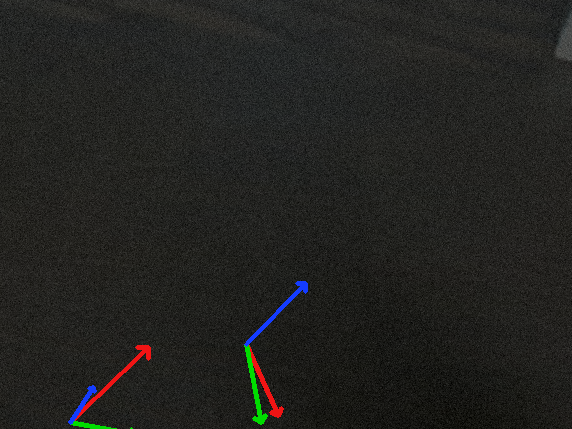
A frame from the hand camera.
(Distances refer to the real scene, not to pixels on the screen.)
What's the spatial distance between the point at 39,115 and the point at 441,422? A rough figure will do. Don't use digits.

sixteen centimetres

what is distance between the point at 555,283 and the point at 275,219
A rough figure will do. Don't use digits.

eight centimetres

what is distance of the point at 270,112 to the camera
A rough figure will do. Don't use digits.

twenty-eight centimetres

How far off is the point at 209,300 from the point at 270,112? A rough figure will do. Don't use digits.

eight centimetres

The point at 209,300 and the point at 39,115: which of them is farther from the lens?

the point at 39,115

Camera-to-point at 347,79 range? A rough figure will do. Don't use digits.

twenty-nine centimetres

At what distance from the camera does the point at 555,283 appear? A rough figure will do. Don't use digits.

twenty-four centimetres

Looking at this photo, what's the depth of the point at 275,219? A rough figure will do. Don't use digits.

twenty-five centimetres

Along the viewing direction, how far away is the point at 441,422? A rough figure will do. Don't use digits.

twenty-one centimetres

